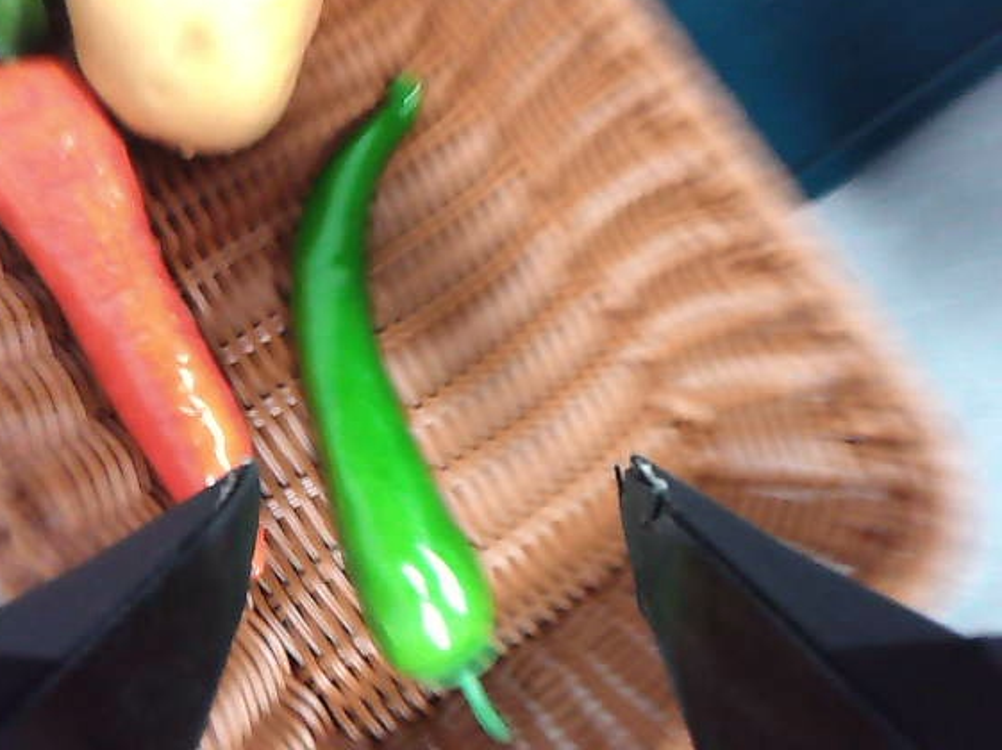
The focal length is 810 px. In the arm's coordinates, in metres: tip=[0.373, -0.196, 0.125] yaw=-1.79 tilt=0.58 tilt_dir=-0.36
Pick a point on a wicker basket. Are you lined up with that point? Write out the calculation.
Wicker basket: at (661, 341)
Going straight down, the gripper lands at: (419, 489)
Gap right in the image ≈ 0.075 m
Gap up in the image ≈ 0.043 m
Image right, in the arm's axes = (cos(yaw), sin(yaw)) = (cos(-1.79), sin(-1.79)) = (-0.217, -0.976)
Image up, in the arm's axes = (-sin(yaw), cos(yaw)) = (0.976, -0.217)
Move = gap right · image right + gap up · image up = 0.075 · (-0.217, -0.976) + 0.043 · (0.976, -0.217) = (0.026, -0.083) m
Target = tip + move = (0.373, -0.196) + (0.026, -0.083) = (0.399, -0.279) m
Distance to move = √(0.026² + (-0.083)²) = 0.087 m
Lined up (within 0.02 m)? 0.087 ≥ 0.02, so no
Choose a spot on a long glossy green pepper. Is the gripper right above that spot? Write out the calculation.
Long glossy green pepper: at (377, 427)
Going straight down, the gripper lands at: (419, 489)
Gap right in the image ≈ -0.011 m
Gap up in the image ≈ 0.015 m
Image right, in the arm's axes = (cos(yaw), sin(yaw)) = (cos(-1.79), sin(-1.79)) = (-0.217, -0.976)
Image up, in the arm's axes = (-sin(yaw), cos(yaw)) = (0.976, -0.217)
Move = gap right · image right + gap up · image up = -0.011 · (-0.217, -0.976) + 0.015 · (0.976, -0.217) = (0.017, 0.007) m
Target = tip + move = (0.373, -0.196) + (0.017, 0.007) = (0.390, -0.189) m
Distance to move = √(0.017² + 0.007²) = 0.018 m
Lined up (within 0.02 m)? 0.018 < 0.02, so yes
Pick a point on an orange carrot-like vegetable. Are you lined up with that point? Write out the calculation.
Orange carrot-like vegetable: at (90, 250)
Going straight down, the gripper lands at: (419, 489)
Gap right in the image ≈ -0.080 m
Gap up in the image ≈ 0.057 m
Image right, in the arm's axes = (cos(yaw), sin(yaw)) = (cos(-1.79), sin(-1.79)) = (-0.217, -0.976)
Image up, in the arm's axes = (-sin(yaw), cos(yaw)) = (0.976, -0.217)
Move = gap right · image right + gap up · image up = -0.080 · (-0.217, -0.976) + 0.057 · (0.976, -0.217) = (0.073, 0.066) m
Target = tip + move = (0.373, -0.196) + (0.073, 0.066) = (0.446, -0.130) m
Distance to move = √(0.073² + 0.066²) = 0.098 m
Lined up (within 0.02 m)? 0.098 ≥ 0.02, so no
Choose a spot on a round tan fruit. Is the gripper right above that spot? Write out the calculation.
Round tan fruit: at (199, 9)
Going straight down, the gripper lands at: (419, 489)
Gap right in the image ≈ -0.053 m
Gap up in the image ≈ 0.110 m
Image right, in the arm's axes = (cos(yaw), sin(yaw)) = (cos(-1.79), sin(-1.79)) = (-0.217, -0.976)
Image up, in the arm's axes = (-sin(yaw), cos(yaw)) = (0.976, -0.217)
Move = gap right · image right + gap up · image up = -0.053 · (-0.217, -0.976) + 0.110 · (0.976, -0.217) = (0.119, 0.028) m
Target = tip + move = (0.373, -0.196) + (0.119, 0.028) = (0.492, -0.168) m
Distance to move = √(0.119² + 0.028²) = 0.122 m
Lined up (within 0.02 m)? 0.122 ≥ 0.02, so no
